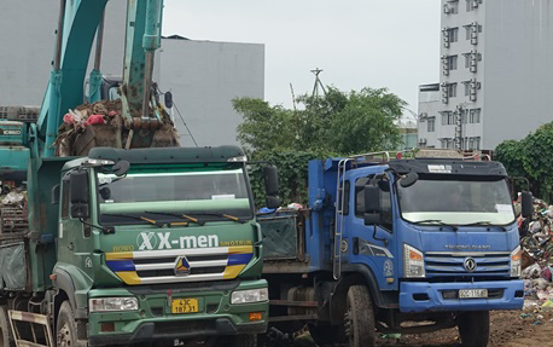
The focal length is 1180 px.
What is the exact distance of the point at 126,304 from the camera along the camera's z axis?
12471 millimetres

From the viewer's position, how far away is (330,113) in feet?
195

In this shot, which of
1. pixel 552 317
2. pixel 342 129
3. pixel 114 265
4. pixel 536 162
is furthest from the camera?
pixel 342 129

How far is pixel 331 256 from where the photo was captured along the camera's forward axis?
1647 cm

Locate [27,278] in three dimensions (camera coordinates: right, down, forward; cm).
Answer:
(-299, 126, 1414)

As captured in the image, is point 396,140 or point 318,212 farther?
point 396,140

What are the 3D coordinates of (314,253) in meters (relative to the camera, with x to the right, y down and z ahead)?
(0.54, 1.12, 16.63)

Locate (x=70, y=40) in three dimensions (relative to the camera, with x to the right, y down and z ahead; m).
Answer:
(-3.00, -1.93, 17.08)

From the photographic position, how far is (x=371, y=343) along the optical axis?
604 inches

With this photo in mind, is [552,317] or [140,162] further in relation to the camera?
[552,317]

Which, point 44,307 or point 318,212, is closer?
point 44,307

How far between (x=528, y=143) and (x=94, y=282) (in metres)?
33.9

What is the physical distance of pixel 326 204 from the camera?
54.8ft

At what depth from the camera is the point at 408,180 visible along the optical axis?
49.5ft

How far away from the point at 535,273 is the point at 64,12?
42.8 ft

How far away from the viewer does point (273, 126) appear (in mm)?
60807

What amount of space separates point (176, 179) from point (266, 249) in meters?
3.96

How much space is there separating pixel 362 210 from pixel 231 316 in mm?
3243

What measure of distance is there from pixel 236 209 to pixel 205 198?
1.19 ft

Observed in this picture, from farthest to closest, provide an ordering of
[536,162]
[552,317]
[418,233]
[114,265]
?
[536,162], [552,317], [418,233], [114,265]

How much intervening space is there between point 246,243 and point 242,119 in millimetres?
60195

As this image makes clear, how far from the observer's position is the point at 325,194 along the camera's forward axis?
16766 millimetres

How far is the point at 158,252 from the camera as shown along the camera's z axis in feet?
41.7
